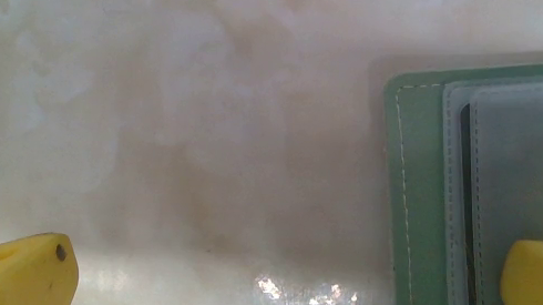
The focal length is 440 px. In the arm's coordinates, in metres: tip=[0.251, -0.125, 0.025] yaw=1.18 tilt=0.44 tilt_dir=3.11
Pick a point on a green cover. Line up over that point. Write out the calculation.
Green cover: pixel (413, 95)
Going straight down, the gripper lands at: (302, 232)
Gap right in the picture ~ 0.027 m
Gap up in the picture ~ 0.035 m
Picture right, in the arm's axes = (cos(yaw), sin(yaw)) = (cos(1.18), sin(1.18)) = (0.381, 0.925)
Picture up, in the arm's axes = (-sin(yaw), cos(yaw)) = (-0.925, 0.381)
Move = gap right * picture right + gap up * picture up = 0.027 * (0.381, 0.925) + 0.035 * (-0.925, 0.381) = (-0.022, 0.038) m
Target = tip + move = (0.251, -0.125) + (-0.022, 0.038) = (0.229, -0.087) m
Length of the move = sqrt((-0.022)**2 + 0.038**2) = 0.044 m
Lined up before moving (within 0.02 m)? 0.044 >= 0.02, so no
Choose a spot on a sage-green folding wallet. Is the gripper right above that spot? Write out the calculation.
Sage-green folding wallet: pixel (505, 154)
Going straight down, the gripper lands at: (302, 232)
Gap right in the picture ~ 0.046 m
Gap up in the picture ~ 0.022 m
Picture right, in the arm's axes = (cos(yaw), sin(yaw)) = (cos(1.18), sin(1.18)) = (0.381, 0.925)
Picture up, in the arm's axes = (-sin(yaw), cos(yaw)) = (-0.925, 0.381)
Move = gap right * picture right + gap up * picture up = 0.046 * (0.381, 0.925) + 0.022 * (-0.925, 0.381) = (-0.003, 0.051) m
Target = tip + move = (0.251, -0.125) + (-0.003, 0.051) = (0.248, -0.074) m
Length of the move = sqrt((-0.003)**2 + 0.051**2) = 0.051 m
Lined up (within 0.02 m)? 0.051 >= 0.02, so no
